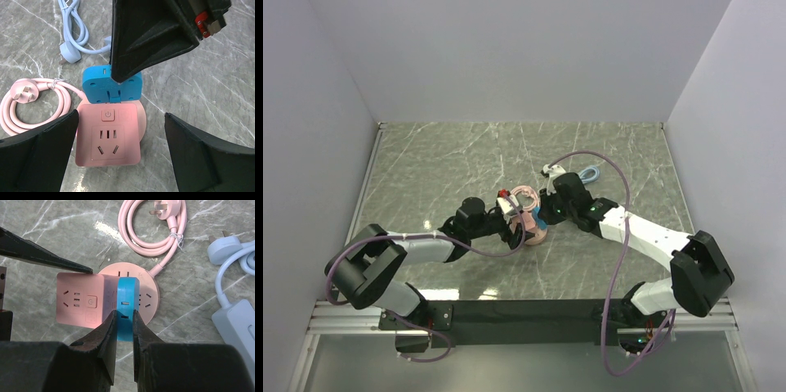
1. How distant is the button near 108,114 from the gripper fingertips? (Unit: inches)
0.5
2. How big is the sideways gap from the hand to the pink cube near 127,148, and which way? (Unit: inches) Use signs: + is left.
-0.3
